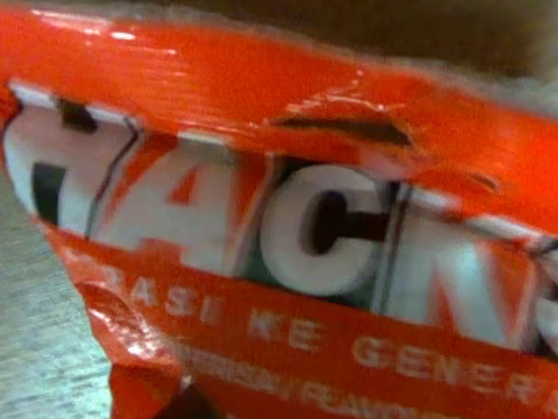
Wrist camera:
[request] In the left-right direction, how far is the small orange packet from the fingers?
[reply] Right 14mm.
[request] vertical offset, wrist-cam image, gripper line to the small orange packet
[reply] Up 29mm.
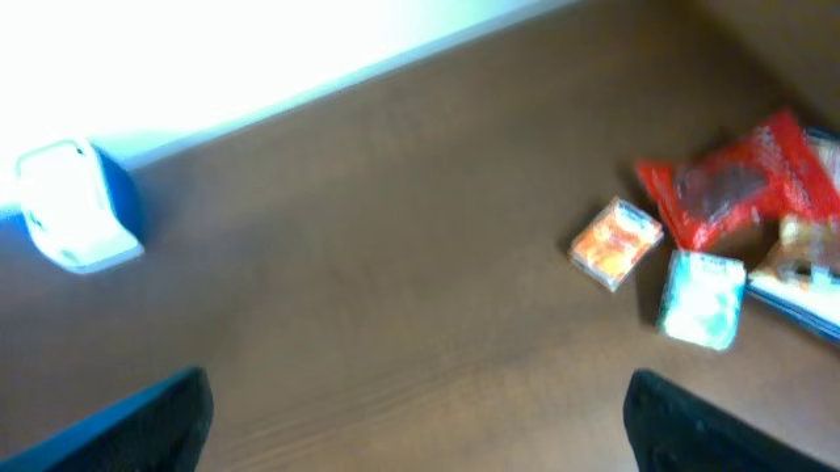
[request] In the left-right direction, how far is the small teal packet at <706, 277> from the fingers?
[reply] Right 260mm.
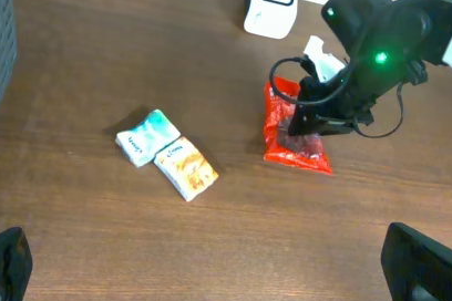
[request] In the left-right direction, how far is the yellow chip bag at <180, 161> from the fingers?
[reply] Left 40mm.
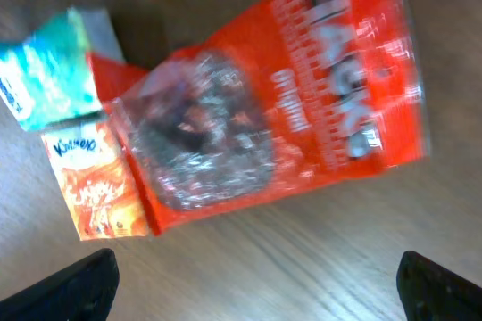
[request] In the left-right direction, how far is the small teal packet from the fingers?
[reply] Left 119mm.
